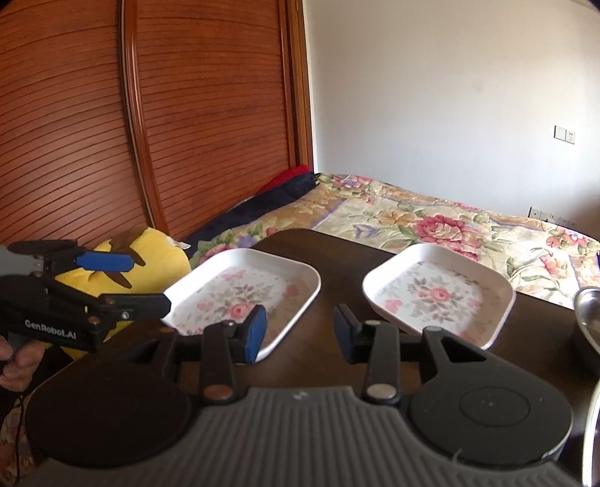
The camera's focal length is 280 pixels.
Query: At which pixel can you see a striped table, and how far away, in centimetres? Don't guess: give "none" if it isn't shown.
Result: none
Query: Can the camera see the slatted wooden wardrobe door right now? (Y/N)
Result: Y.
